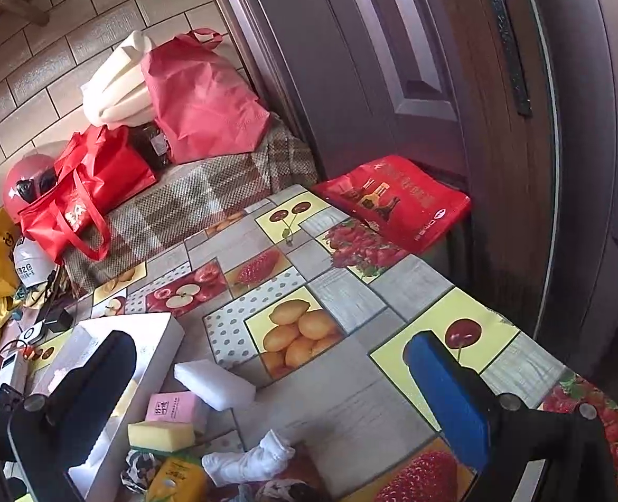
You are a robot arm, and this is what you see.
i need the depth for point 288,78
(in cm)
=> Approx. 72.3cm
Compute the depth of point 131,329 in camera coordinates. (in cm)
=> Approx. 46.9cm
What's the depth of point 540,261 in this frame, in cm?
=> Approx. 35.4cm
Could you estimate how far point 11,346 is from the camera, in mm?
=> Approx. 558mm
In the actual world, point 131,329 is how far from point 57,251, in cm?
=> Approx. 44.2cm
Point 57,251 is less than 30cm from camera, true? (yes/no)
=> No
